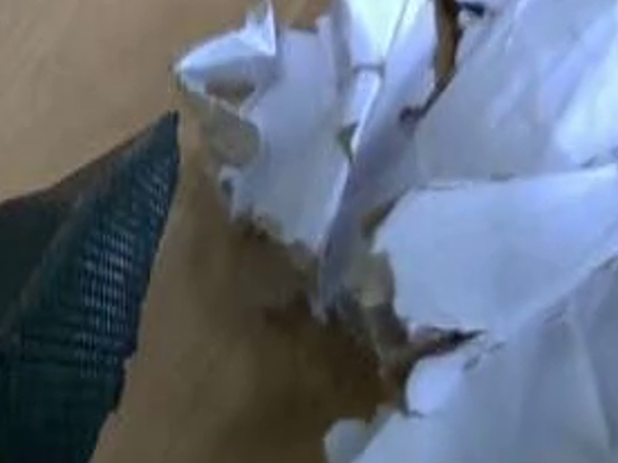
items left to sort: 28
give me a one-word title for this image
crumpled
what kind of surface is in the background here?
it's a plain brown or tan surface.
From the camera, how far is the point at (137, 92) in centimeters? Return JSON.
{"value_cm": 17}
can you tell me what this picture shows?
a blurry close-up of torn, crumpled whitish material on a brown surface, with a dark, ridged, pointed gripper finger at the left.
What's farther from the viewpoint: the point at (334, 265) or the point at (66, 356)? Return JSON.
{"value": "point at (334, 265)"}
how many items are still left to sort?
there are 28 items left to sort.
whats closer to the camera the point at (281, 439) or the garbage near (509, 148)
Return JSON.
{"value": "garbage near (509, 148)"}
